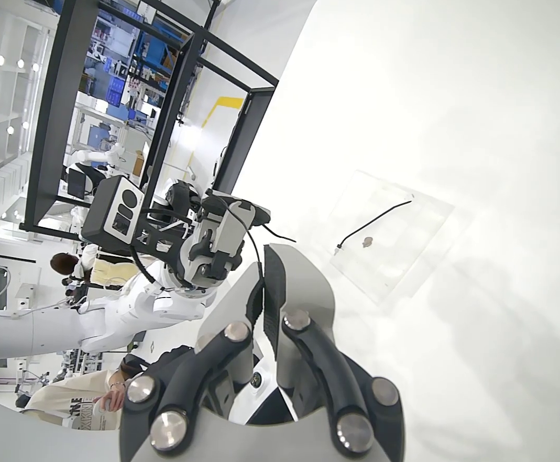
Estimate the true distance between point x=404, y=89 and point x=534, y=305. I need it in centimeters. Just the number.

26.6

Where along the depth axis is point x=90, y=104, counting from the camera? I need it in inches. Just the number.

147.0

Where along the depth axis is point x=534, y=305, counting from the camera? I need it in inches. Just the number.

6.7

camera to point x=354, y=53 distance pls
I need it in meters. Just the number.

0.406

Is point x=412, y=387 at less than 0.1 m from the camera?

no

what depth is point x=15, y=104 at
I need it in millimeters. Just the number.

3699

